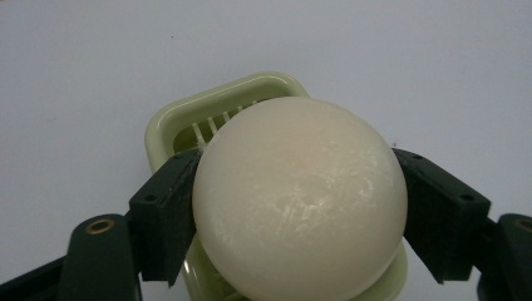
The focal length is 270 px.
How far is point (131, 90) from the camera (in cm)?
18.0
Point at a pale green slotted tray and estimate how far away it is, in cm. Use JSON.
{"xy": [183, 126], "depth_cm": 14.1}
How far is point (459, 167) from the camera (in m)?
0.16
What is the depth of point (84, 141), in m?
0.16
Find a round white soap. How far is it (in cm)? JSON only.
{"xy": [300, 195], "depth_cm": 7.0}
